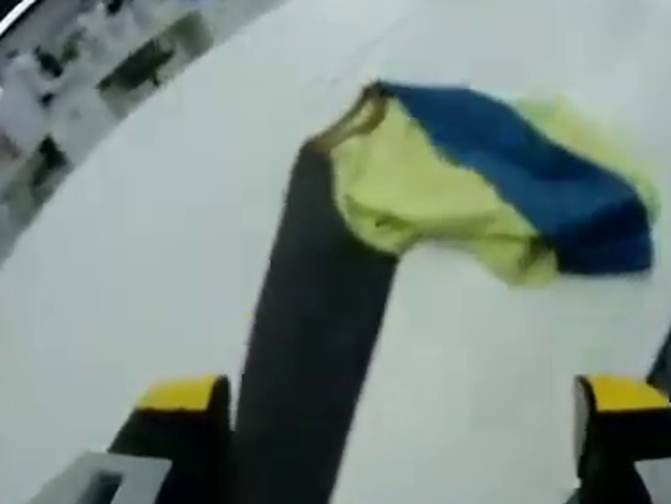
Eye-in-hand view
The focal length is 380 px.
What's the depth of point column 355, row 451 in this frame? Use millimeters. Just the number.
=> 265
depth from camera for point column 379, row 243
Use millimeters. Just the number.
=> 352
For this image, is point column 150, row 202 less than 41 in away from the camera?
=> Yes.
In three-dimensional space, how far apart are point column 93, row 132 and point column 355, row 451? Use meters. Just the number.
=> 2.329
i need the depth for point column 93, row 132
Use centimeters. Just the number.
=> 185.5
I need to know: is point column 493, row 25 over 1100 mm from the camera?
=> No.
